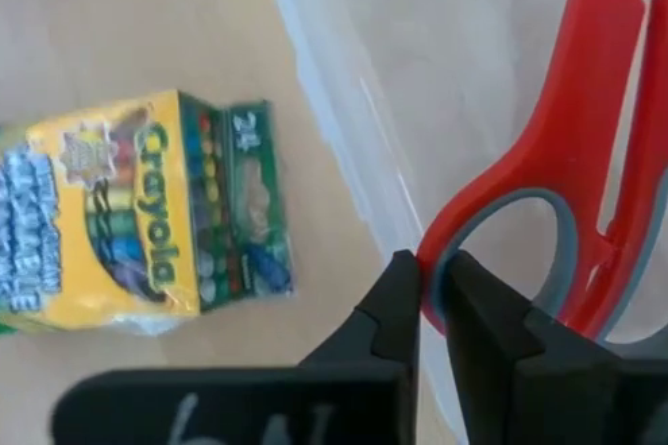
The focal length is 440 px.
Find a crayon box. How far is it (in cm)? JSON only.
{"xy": [124, 231], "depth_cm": 13.7}
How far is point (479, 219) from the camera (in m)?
0.093
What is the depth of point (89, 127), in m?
0.141
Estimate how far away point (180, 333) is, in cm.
16.5
